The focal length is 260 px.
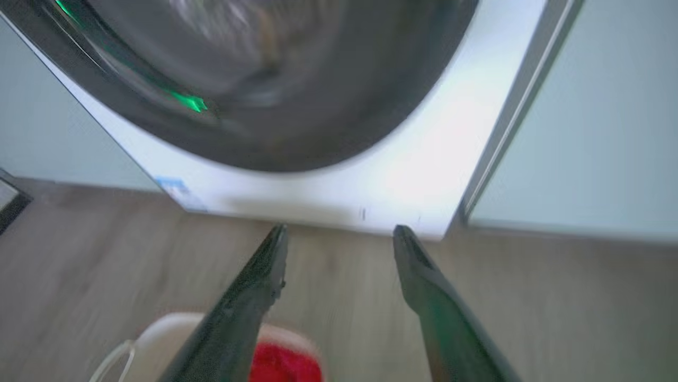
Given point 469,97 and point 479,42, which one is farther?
point 469,97

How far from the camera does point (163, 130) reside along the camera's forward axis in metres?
0.356

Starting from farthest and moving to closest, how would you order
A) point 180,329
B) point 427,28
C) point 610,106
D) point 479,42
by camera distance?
point 180,329
point 610,106
point 479,42
point 427,28

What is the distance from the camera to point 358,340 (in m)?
0.450

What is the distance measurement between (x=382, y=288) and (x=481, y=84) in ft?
1.262

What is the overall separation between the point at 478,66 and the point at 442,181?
18.0cm

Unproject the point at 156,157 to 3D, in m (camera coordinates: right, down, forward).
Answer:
(-0.330, -0.058, 0.469)

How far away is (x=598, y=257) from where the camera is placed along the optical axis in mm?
501

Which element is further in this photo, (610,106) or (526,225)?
(526,225)

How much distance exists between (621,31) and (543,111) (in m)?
0.095

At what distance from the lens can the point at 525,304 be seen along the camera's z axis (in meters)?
0.463

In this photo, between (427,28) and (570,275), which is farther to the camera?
(570,275)

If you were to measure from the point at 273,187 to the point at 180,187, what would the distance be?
22.1 cm

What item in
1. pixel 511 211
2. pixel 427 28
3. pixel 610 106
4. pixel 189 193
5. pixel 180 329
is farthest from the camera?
pixel 189 193

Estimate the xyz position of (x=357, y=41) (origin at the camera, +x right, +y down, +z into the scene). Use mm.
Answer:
(18, -131, 229)

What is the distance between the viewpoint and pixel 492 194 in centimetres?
42.1

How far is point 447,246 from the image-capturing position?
0.540 metres

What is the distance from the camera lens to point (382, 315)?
471mm

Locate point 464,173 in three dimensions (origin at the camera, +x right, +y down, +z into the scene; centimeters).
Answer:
(18.3, -2.3, 37.4)

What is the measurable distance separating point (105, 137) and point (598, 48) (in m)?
0.715

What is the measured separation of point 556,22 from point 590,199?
31.2cm

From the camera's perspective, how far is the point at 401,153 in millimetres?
359

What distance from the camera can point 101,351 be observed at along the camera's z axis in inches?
18.19
